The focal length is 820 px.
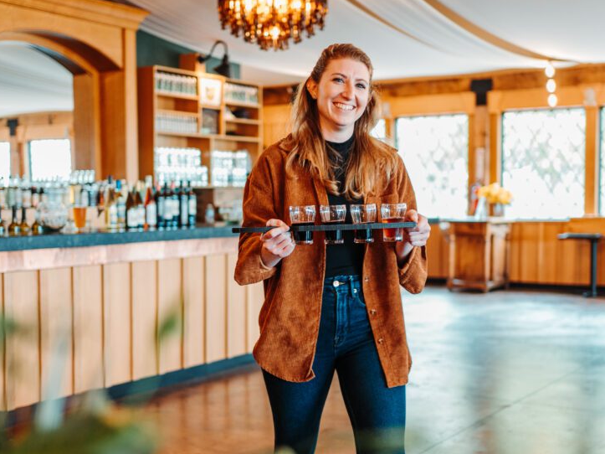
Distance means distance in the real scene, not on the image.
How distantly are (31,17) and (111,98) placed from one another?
134cm

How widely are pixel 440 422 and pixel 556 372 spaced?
164 centimetres

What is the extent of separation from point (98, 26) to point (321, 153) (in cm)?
619

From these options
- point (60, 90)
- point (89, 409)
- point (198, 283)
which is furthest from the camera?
point (60, 90)

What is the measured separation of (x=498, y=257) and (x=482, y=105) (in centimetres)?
217

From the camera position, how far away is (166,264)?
17.1ft

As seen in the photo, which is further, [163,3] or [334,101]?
[163,3]

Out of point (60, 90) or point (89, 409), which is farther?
point (60, 90)

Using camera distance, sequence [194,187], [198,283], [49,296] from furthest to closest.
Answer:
[194,187] > [198,283] > [49,296]

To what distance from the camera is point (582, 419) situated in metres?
4.50

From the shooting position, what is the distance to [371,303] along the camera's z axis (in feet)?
7.18

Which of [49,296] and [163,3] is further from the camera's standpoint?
[163,3]

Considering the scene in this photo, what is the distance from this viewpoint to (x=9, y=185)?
16.5ft

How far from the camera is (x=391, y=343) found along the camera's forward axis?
219 centimetres

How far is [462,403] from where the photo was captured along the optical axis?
4.89m

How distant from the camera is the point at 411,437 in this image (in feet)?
2.02

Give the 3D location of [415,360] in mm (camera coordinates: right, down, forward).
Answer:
(862, 1019, 6200)

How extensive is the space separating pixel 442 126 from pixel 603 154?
7.76ft

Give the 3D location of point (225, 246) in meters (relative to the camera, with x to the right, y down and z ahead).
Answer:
(-0.53, 0.13, 5.60)

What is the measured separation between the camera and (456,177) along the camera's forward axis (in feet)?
39.4

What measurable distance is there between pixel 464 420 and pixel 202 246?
2058mm

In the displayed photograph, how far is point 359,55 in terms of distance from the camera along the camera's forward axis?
2.24m

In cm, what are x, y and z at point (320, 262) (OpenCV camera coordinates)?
(5, 9, 217)
